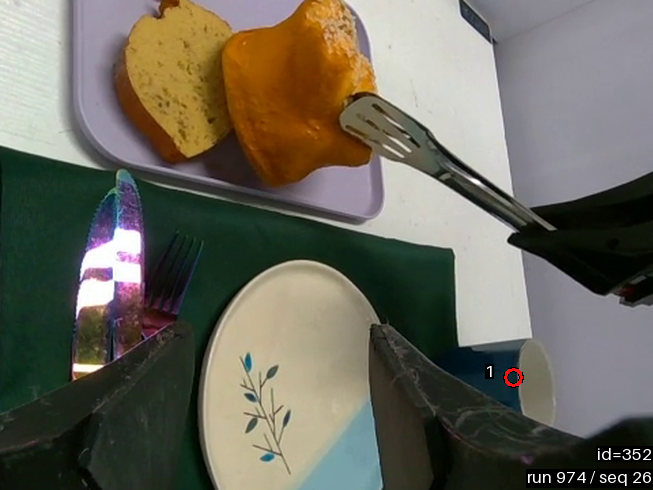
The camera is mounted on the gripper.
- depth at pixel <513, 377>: 43cm
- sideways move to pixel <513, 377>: 18cm right
